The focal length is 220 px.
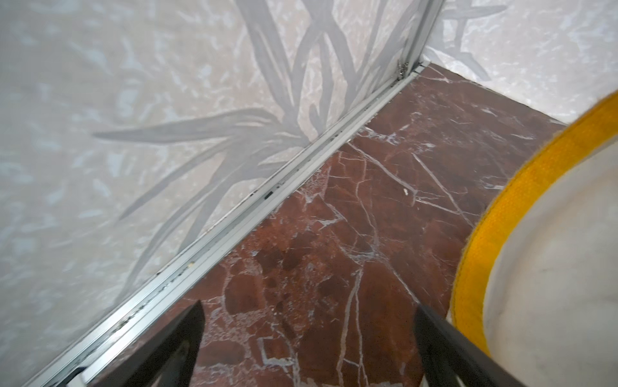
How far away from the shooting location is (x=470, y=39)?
38.8 cm

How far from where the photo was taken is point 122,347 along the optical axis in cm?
17.8

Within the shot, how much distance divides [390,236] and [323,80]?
0.21 meters

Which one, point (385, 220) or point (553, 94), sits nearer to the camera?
point (385, 220)

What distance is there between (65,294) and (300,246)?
20.1 centimetres

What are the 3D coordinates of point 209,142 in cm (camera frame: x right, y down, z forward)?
(-9.4, -4.5, 20.8)

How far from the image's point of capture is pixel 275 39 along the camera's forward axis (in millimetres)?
201

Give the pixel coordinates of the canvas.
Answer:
[552,285]

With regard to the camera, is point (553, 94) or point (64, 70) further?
point (553, 94)

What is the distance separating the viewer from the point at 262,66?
20.6cm

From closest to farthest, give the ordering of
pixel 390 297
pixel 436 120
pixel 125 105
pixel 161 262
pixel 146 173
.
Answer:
pixel 125 105 < pixel 146 173 < pixel 390 297 < pixel 161 262 < pixel 436 120

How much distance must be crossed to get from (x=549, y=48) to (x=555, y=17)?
0.04 metres

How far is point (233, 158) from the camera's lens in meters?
0.24

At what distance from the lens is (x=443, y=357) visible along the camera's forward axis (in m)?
0.07

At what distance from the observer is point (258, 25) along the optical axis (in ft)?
0.59

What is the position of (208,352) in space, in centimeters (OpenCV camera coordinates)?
(-7.9, 11.9, 17.1)

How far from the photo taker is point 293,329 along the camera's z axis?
0.18 meters

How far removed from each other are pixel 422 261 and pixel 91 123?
284mm
